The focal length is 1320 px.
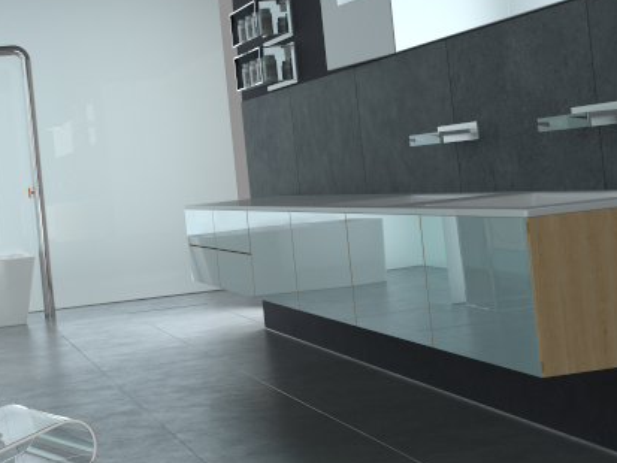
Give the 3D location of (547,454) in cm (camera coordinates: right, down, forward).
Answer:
(99, 92, 570)

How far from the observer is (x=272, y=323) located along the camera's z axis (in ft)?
34.9

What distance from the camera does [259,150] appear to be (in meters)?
10.4

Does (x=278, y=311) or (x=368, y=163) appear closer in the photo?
(x=368, y=163)

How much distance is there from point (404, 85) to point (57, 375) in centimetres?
348

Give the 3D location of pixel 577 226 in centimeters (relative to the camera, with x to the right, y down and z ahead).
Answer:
(89, -2, 452)

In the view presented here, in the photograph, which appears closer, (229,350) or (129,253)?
(229,350)

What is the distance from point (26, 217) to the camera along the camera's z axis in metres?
14.1

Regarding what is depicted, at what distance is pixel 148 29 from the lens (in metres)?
14.4

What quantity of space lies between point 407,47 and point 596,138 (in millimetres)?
1951

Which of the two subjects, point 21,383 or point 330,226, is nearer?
point 330,226

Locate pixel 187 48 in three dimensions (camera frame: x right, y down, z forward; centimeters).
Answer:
(-134, -203, 1455)

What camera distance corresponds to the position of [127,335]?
11.3 metres

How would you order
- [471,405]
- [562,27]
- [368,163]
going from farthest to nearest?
1. [368,163]
2. [471,405]
3. [562,27]

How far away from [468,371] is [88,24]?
8.45 meters

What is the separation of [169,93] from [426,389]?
7.73 metres

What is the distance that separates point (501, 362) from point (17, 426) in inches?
83.5

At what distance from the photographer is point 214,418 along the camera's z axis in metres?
7.12

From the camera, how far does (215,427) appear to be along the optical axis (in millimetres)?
6863

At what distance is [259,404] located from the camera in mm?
7450

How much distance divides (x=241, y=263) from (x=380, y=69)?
1.55 meters

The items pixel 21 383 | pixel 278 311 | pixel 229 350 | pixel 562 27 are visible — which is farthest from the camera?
pixel 278 311

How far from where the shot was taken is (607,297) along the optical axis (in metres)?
4.55
